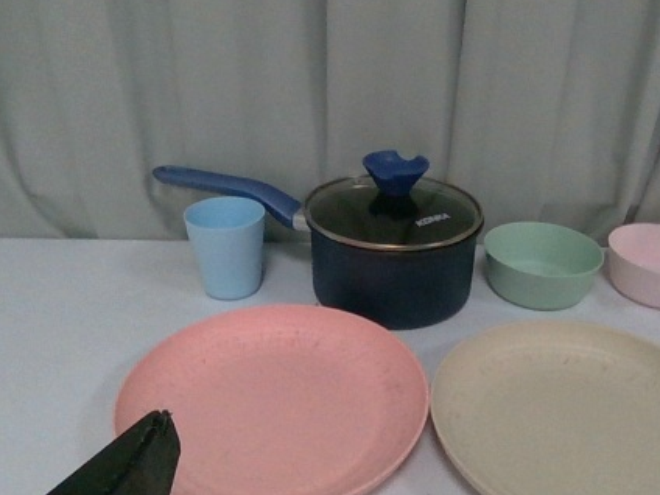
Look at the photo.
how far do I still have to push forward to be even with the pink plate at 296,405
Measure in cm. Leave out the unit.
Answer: 29.5
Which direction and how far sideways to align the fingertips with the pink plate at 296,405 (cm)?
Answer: 5.8 to the left
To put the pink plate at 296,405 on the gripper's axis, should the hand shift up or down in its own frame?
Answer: down
